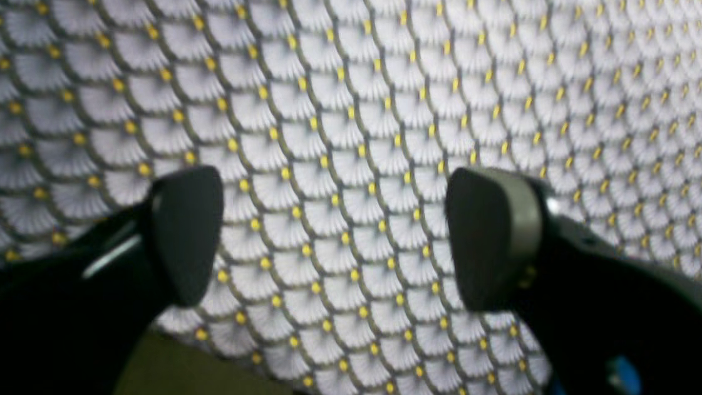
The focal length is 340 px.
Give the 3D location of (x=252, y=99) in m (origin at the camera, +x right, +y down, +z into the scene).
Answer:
(-0.066, -0.066, 0.227)

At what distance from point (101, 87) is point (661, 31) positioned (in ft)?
1.463

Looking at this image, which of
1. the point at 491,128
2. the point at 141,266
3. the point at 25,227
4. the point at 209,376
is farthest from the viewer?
the point at 209,376

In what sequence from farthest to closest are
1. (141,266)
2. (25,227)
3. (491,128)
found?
(491,128), (25,227), (141,266)

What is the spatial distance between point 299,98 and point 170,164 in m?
0.096

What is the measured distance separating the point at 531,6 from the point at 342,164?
0.653ft

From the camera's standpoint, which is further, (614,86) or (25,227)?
(614,86)

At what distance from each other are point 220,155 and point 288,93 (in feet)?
0.205

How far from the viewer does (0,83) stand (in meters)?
0.194

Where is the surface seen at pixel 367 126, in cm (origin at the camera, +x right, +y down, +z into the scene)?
(1.2, -5.1, 24.7)

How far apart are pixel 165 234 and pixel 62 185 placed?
189 millimetres

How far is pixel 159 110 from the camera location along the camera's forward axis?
0.215 m

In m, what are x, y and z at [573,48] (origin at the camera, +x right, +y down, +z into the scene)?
(0.180, -0.121, 0.284)

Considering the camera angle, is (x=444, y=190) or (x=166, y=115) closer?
(x=166, y=115)

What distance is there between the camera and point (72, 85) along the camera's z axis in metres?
0.203

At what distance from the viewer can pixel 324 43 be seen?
240 millimetres

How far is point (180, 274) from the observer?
0.252ft

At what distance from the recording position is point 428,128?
0.256 metres

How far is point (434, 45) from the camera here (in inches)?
10.16

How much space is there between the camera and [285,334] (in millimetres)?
229

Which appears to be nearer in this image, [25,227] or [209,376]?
[25,227]

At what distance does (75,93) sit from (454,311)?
29.3cm

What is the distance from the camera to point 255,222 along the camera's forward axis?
8.95 inches
